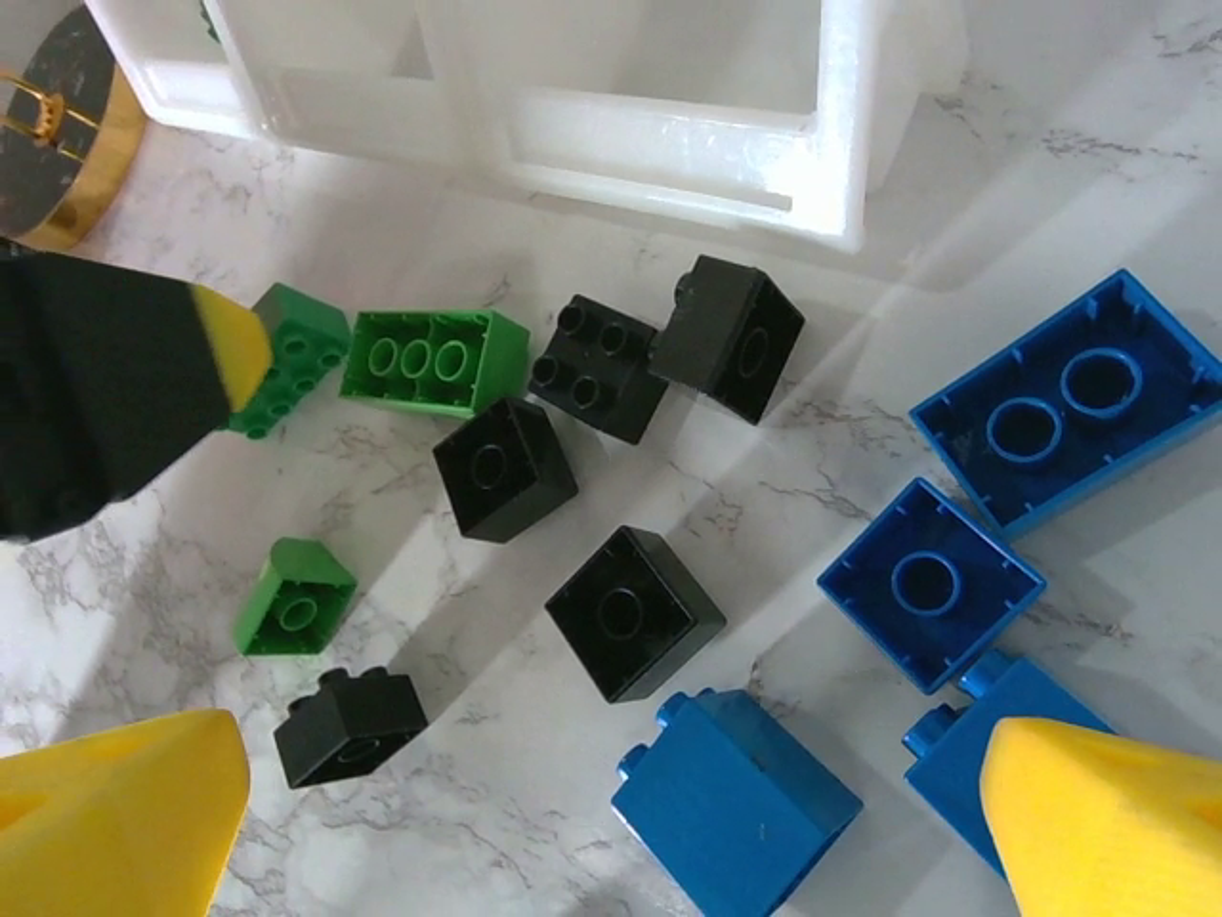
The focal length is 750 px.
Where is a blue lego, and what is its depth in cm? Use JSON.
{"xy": [728, 801], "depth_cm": 15.5}
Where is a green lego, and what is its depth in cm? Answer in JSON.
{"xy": [302, 593], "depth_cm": 25.7}
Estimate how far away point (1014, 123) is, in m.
0.181
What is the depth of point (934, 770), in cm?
13.6
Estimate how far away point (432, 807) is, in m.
0.233
